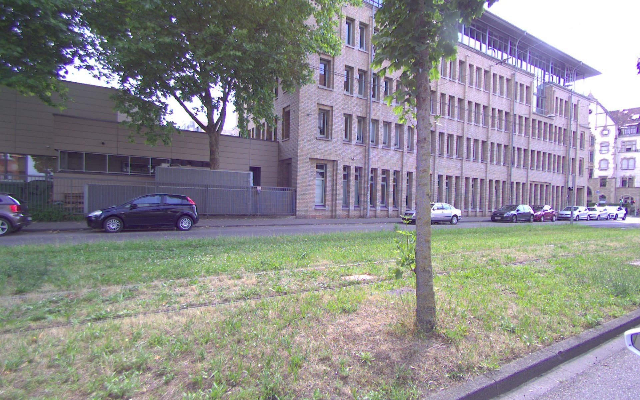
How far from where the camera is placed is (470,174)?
3091 cm

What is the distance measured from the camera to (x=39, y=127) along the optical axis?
20.3 metres

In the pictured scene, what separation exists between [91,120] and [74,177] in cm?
313

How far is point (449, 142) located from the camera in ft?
96.8

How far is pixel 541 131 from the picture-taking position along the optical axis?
1494 inches

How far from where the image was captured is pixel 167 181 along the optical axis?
17400mm

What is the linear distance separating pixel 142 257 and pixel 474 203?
30.7 meters

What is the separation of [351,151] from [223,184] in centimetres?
938

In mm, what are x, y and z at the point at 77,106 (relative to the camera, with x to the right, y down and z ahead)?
(-15872, -5991, 21259)

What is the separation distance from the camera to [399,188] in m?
26.1

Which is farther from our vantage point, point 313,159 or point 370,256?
point 313,159

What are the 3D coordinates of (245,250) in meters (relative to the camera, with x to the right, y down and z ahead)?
(-1.90, 1.14, 8.07)

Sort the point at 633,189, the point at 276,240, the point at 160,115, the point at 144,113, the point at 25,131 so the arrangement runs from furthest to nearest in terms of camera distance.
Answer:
1. the point at 633,189
2. the point at 25,131
3. the point at 144,113
4. the point at 160,115
5. the point at 276,240

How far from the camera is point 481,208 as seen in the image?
105ft

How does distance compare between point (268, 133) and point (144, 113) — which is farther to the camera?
point (268, 133)

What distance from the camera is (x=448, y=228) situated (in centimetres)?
1536

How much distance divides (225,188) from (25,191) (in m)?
10.00

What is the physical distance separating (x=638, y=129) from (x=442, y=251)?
84.9m

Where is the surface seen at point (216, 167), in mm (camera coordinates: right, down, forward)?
(-6256, -2011, 19462)

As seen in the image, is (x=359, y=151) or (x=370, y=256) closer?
(x=370, y=256)

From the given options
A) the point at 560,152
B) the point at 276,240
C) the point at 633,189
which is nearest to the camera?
the point at 276,240

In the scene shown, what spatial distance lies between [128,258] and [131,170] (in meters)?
20.3

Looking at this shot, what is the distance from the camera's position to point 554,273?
6.51 metres
